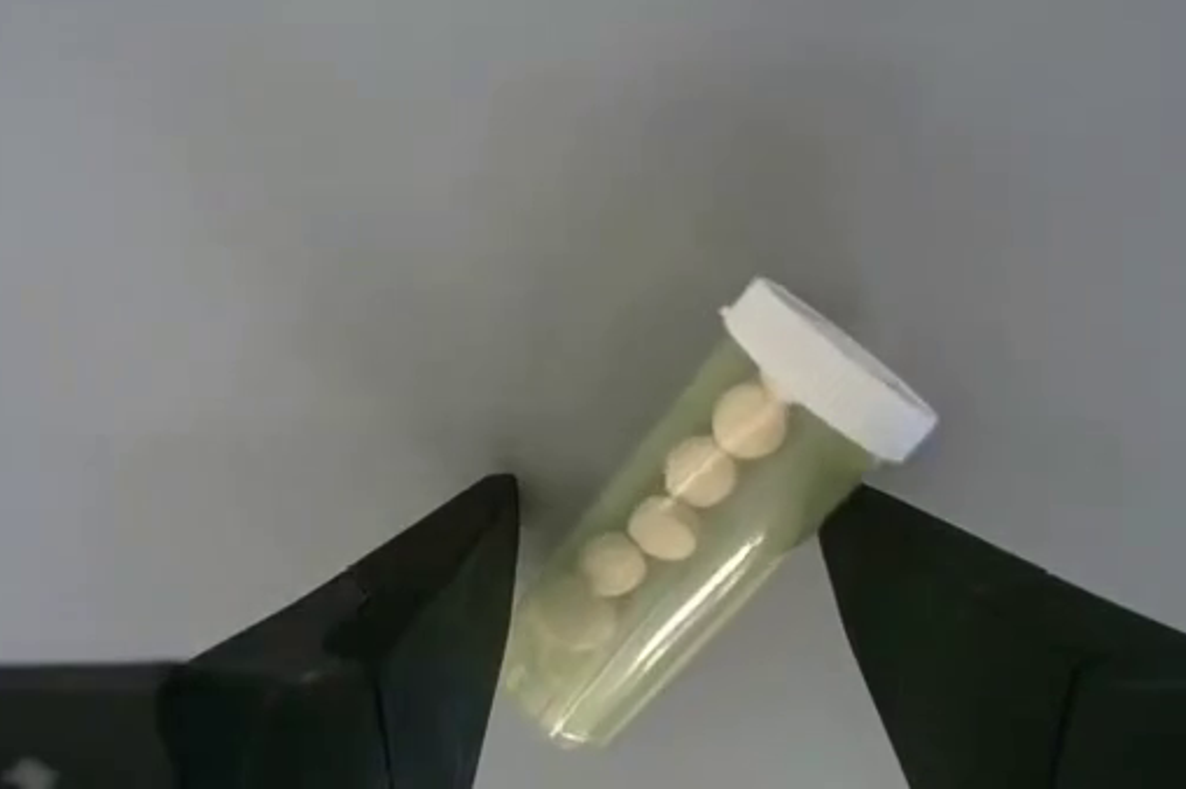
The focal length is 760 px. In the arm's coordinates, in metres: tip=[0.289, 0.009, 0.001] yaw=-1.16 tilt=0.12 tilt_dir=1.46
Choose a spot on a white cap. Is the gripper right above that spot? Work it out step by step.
White cap: pixel (820, 367)
Spot straight below the gripper: (676, 507)
Gap right in the image ≈ 0.017 m
Gap up in the image ≈ 0.026 m
Image right, in the arm's axes = (cos(yaw), sin(yaw)) = (cos(-1.16), sin(-1.16)) = (0.399, -0.917)
Image up, in the arm's axes = (-sin(yaw), cos(yaw)) = (0.917, 0.399)
Move = gap right × image right + gap up × image up = 0.017 × (0.399, -0.917) + 0.026 × (0.917, 0.399) = (0.031, -0.005) m
Target = tip + move = (0.289, 0.009) + (0.031, -0.005) = (0.320, 0.004) m
Length of the move = √(0.031² + (-0.005)²) = 0.031 m
Lined up (within 0.02 m)? 0.031 ≥ 0.02, so no
